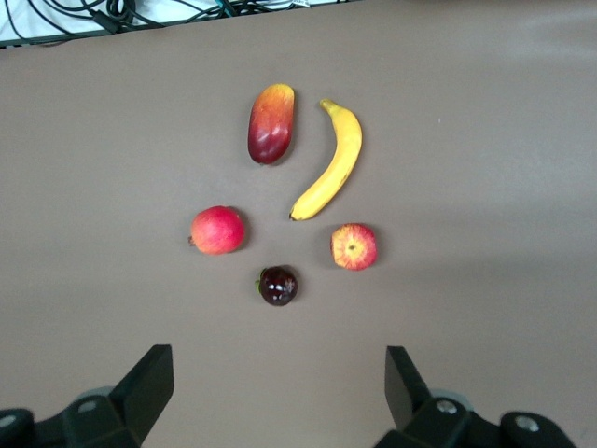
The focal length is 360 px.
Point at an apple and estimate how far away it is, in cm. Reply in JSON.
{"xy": [353, 246], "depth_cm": 51.3}
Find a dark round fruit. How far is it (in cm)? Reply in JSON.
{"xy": [276, 284], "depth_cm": 54.2}
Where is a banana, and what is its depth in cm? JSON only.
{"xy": [320, 193], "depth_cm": 53.9}
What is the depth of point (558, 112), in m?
0.525
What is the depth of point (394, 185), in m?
0.561
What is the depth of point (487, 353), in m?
0.562
